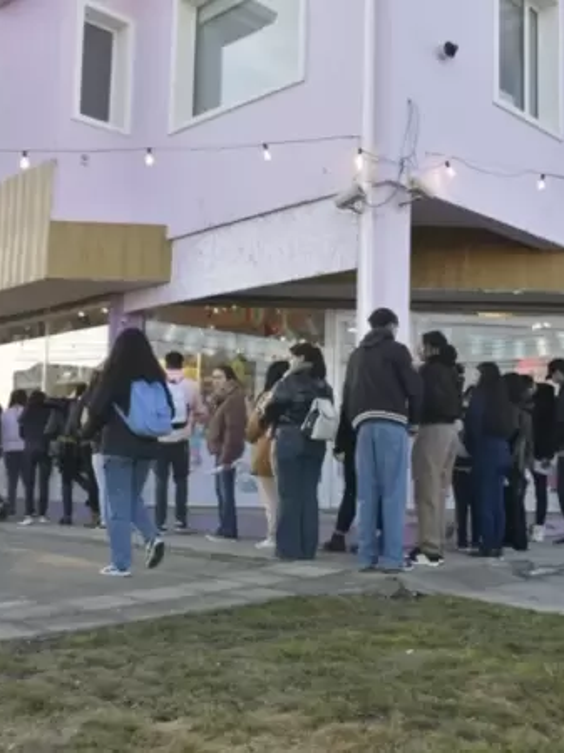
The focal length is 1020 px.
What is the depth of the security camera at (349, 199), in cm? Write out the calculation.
Edge pixels: (333, 198), (366, 198)
True size ≈ 29.5 cm
Size in the image = 366 − 333 = 33 px
Depth = focal length × true size ÷ size in the image = 1020 × 29.5 ÷ 33 = 911.8 cm
